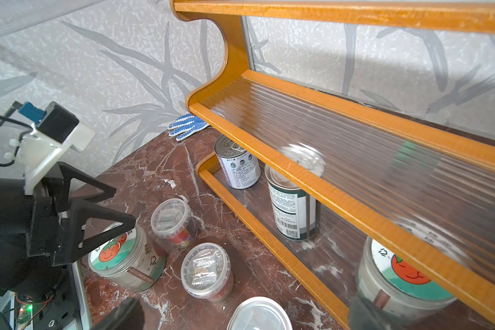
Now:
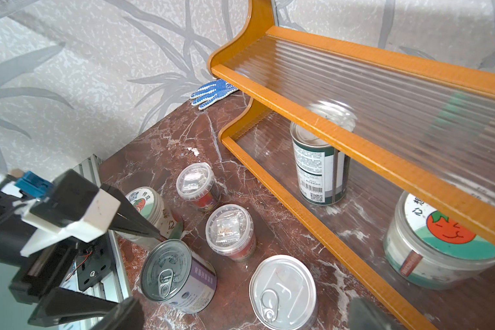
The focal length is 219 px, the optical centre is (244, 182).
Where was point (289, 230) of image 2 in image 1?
[266, 266]
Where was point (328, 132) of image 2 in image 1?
[299, 177]
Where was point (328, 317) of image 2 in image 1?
out of view
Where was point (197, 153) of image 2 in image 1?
[174, 185]
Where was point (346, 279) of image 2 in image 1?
[323, 317]
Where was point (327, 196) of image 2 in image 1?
[301, 232]
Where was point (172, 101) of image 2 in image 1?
[149, 131]
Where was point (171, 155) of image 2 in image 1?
[146, 187]
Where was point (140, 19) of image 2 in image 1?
[118, 53]
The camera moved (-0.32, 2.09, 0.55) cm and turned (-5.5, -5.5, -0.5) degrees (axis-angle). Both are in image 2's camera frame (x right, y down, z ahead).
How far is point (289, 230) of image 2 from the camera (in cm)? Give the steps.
Match in image 1: (266, 266)
Lens distortion: small, but non-square pixels can throw off triangulation
Depth by eye ≈ 35.0 cm
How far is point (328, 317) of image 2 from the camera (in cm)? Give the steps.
Match in image 1: out of view, so can't triangulate
Depth by eye ≈ 27.2 cm
